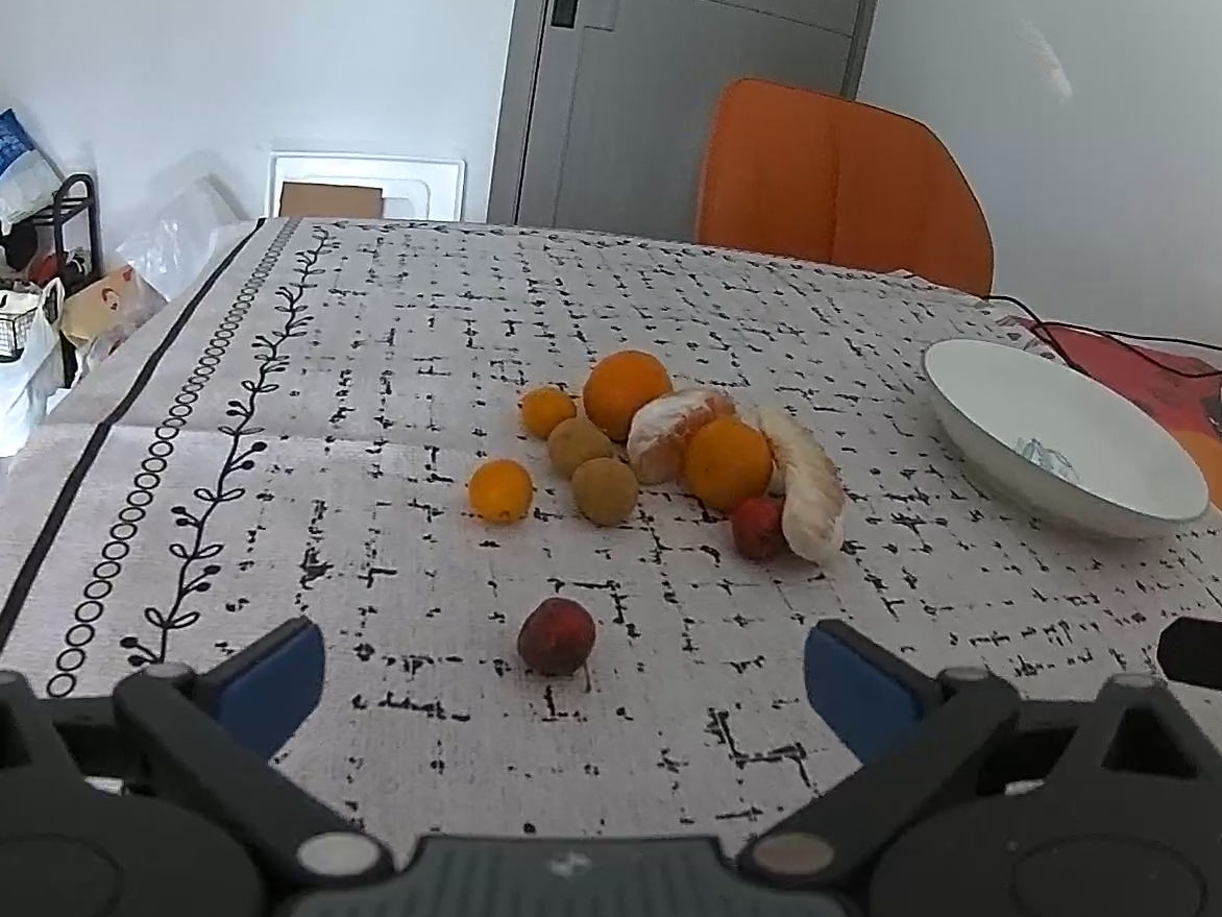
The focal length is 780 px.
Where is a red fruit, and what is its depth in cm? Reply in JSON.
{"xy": [555, 643], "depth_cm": 22.8}
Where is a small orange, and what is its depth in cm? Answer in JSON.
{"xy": [729, 459], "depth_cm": 31.9}
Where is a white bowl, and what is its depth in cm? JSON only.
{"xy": [1065, 445], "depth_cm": 43.6}
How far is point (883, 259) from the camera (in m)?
0.980
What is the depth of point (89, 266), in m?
1.643
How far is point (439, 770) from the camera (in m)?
0.198
